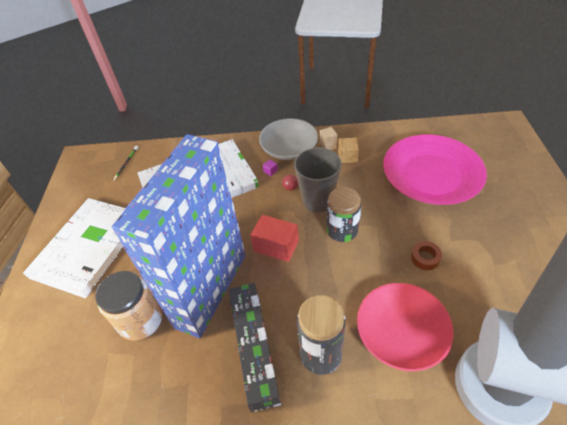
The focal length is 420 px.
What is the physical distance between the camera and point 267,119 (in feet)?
8.087

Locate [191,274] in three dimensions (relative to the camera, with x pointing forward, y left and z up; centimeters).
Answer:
(62.5, 13.6, -9.2)

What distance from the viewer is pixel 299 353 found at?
687 millimetres

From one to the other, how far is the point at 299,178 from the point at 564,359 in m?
0.501

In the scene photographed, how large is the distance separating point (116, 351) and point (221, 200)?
31.7cm

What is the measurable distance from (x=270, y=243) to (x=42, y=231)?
49.6cm

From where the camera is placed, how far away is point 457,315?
0.710 meters

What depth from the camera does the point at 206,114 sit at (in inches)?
99.59

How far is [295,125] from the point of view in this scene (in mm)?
1027

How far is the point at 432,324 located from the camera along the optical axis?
695 millimetres

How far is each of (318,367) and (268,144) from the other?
0.549 meters

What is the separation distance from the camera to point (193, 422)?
632mm

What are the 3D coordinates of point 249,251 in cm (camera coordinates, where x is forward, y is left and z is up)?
(82.3, 6.7, -7.7)

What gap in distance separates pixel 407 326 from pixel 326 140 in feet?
1.498

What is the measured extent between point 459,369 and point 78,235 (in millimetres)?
735

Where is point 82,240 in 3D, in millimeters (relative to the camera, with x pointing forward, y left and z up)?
(843, 399, -55)

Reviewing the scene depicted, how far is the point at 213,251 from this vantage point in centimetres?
67.4

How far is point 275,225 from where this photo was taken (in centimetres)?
79.1
